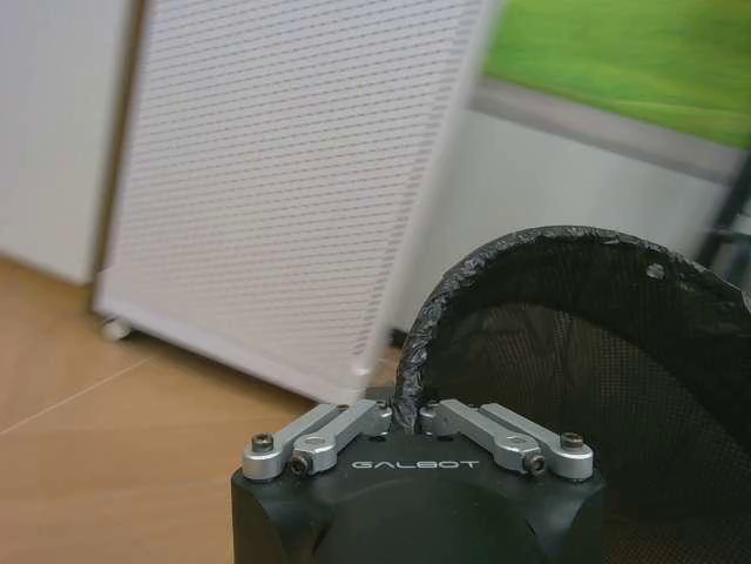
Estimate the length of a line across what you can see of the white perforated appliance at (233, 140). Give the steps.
Real size ≈ 52.7 cm
Endpoints: (129, 104), (425, 207)
Size in the image = √((425 − 129)² + (207 − 104)²) = 313 px
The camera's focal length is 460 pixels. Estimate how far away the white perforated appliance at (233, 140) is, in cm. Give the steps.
Distance from the camera = focal length × real size ÷ size in the image = 460 × 52.7 ÷ 313 = 77.5 cm
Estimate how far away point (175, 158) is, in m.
0.765
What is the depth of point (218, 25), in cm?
70.5
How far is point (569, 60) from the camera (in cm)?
100.3
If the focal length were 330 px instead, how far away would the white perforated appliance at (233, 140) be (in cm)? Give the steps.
Distance from the camera = focal length × real size ÷ size in the image = 330 × 52.7 ÷ 313 = 55.6 cm
